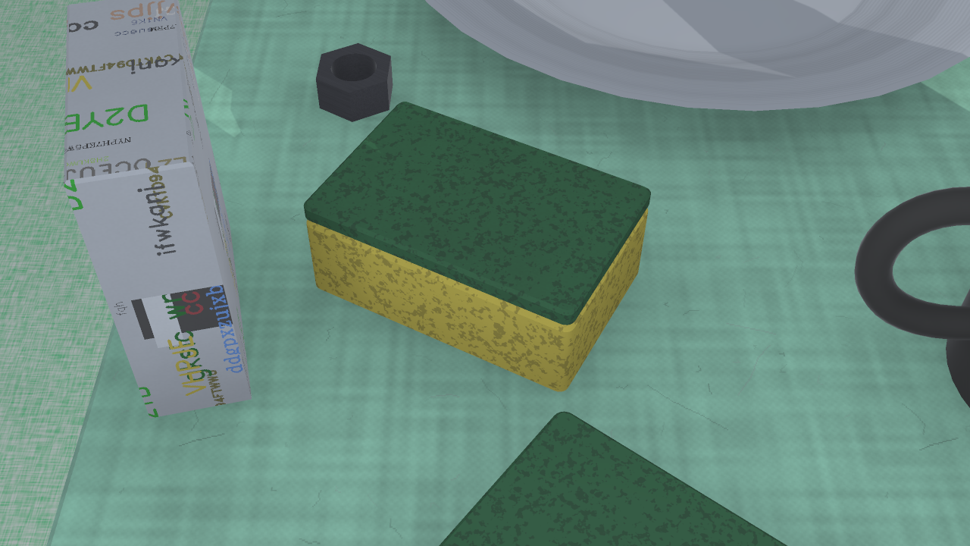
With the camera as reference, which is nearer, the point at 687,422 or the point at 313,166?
the point at 687,422

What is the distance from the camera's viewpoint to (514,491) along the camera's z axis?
259mm

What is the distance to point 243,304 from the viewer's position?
1.115 ft

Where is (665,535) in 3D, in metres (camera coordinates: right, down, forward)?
(0.041, 0.060, 0.252)

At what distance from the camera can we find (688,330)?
0.33 m

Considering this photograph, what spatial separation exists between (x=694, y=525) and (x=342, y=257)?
131mm

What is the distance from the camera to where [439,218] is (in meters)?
0.31

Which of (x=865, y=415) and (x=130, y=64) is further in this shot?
(x=865, y=415)

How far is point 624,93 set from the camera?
380 millimetres

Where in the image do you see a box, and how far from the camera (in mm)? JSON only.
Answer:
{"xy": [152, 202], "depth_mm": 254}

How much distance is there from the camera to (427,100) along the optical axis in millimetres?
408

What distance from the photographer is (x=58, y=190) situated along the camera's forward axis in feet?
4.97

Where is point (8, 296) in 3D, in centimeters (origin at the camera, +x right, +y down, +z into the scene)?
(-59.8, 3.0, 138.2)

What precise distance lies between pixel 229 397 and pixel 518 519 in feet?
0.33

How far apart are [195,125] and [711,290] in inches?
6.49

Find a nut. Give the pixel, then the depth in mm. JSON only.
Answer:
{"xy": [355, 93], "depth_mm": 391}

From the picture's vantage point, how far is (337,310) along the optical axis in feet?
1.11

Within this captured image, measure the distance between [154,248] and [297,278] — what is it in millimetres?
86

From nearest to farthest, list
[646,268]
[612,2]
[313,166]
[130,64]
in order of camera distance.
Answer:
1. [130,64]
2. [646,268]
3. [313,166]
4. [612,2]
